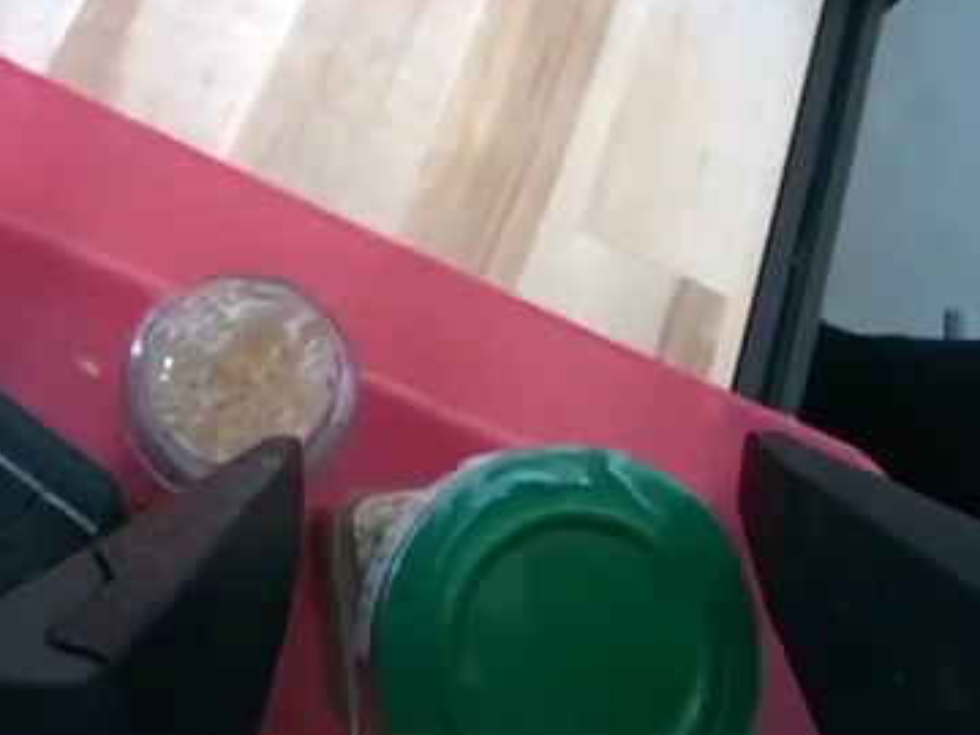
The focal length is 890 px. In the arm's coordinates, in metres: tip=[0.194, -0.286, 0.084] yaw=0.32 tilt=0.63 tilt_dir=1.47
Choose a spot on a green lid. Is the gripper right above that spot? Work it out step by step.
Green lid: pixel (564, 619)
Going straight down, the gripper lands at: (524, 468)
Offset right in the image ≈ -0.003 m
Offset up in the image ≈ -0.016 m
Image right, in the arm's axes = (cos(yaw), sin(yaw)) = (cos(0.32), sin(0.32)) = (0.949, 0.315)
Image up, in the arm's axes = (-sin(yaw), cos(yaw)) = (-0.315, 0.949)
Move = offset right × image right + offset up × image up = -0.003 × (0.949, 0.315) + (-0.016) × (-0.315, 0.949) = (0.002, -0.016) m
New position = tip + move = (0.194, -0.286) + (0.002, -0.016) = (0.196, -0.302) m
Length of the move = √(0.002² + (-0.016)²) = 0.016 m
Lined up (within 0.02 m)? 0.016 < 0.02, so yes
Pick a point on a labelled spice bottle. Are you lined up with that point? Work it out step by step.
Labelled spice bottle: pixel (238, 379)
Going straight down, the gripper lands at: (524, 468)
Offset right in the image ≈ -0.033 m
Offset up in the image ≈ 0.014 m
Image right, in the arm's axes = (cos(yaw), sin(yaw)) = (cos(0.32), sin(0.32)) = (0.949, 0.315)
Image up, in the arm's axes = (-sin(yaw), cos(yaw)) = (-0.315, 0.949)
Move = offset right × image right + offset up × image up = -0.033 × (0.949, 0.315) + 0.014 × (-0.315, 0.949) = (-0.036, 0.003) m
New position = tip + move = (0.194, -0.286) + (-0.036, 0.003) = (0.158, -0.283) m
Length of the move = √((-0.036)² + 0.003²) = 0.036 m
Lined up (within 0.02 m)? 0.036 ≥ 0.02, so no
